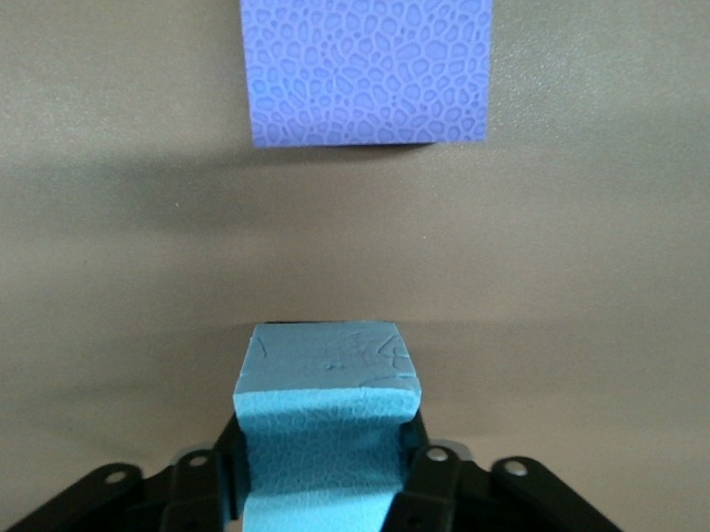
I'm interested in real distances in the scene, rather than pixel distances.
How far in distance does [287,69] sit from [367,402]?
0.321ft

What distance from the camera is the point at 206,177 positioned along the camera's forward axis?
158 mm

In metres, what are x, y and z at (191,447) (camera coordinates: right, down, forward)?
(-0.075, 0.081, 0.192)

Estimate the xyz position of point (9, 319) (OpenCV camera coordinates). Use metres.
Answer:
(-0.142, 0.021, 0.173)

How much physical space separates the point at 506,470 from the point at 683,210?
128 millimetres

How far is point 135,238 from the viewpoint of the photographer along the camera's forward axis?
0.165m

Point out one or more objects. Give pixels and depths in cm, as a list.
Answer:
- purple block (365, 71): 9.5 cm

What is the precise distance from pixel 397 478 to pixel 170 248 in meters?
0.118

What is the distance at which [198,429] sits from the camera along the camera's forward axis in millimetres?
189

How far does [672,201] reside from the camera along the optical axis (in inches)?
6.41

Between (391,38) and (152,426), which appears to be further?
(152,426)

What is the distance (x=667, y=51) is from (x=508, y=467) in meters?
0.149

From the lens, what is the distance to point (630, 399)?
0.616 feet

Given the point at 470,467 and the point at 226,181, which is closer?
the point at 470,467

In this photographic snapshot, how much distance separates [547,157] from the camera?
15.8 cm

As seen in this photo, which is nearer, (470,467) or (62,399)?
(470,467)

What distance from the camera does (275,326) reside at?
0.174m

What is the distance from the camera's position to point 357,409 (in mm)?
136
